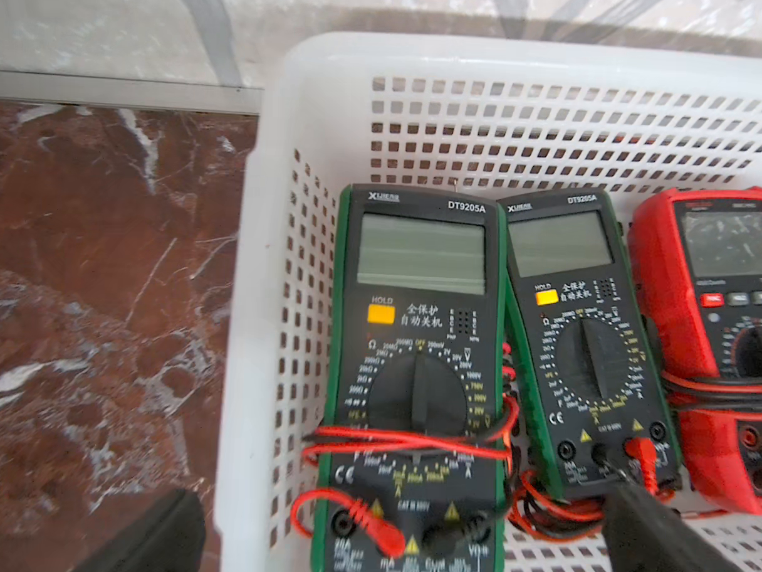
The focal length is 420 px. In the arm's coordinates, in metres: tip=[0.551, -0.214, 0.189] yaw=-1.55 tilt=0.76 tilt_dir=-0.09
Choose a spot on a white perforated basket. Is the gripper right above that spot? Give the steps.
White perforated basket: pixel (299, 65)
Spot straight below the gripper: (380, 460)
Error right in the image ≈ -0.042 m
Error up in the image ≈ 0.165 m
Image right, in the arm's axes = (cos(yaw), sin(yaw)) = (cos(-1.55), sin(-1.55)) = (0.021, -1.000)
Image up, in the arm's axes = (-sin(yaw), cos(yaw)) = (1.000, 0.021)
Move = error right × image right + error up × image up = -0.042 × (0.021, -1.000) + 0.165 × (1.000, 0.021) = (0.164, 0.045) m
Target = tip + move = (0.551, -0.214) + (0.164, 0.045) = (0.715, -0.169) m
Distance to move = √(0.164² + 0.045²) = 0.170 m
Lined up (within 0.02 m)? 0.170 ≥ 0.02, so no
